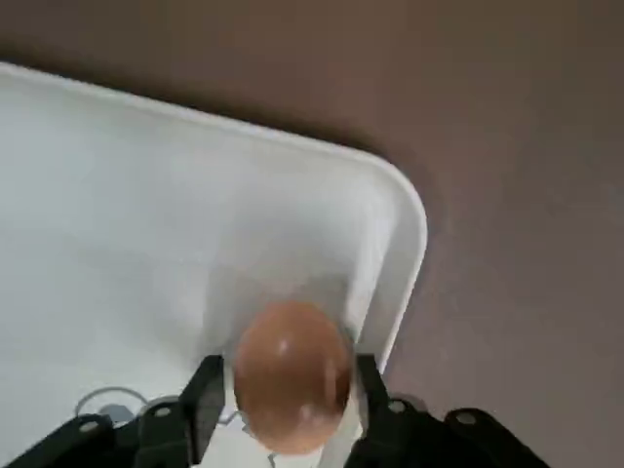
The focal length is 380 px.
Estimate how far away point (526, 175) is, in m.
0.15
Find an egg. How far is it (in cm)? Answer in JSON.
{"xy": [293, 363], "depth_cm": 13.5}
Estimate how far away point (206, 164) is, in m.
0.14
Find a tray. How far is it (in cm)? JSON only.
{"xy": [157, 219], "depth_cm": 14.0}
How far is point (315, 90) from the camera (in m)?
0.14
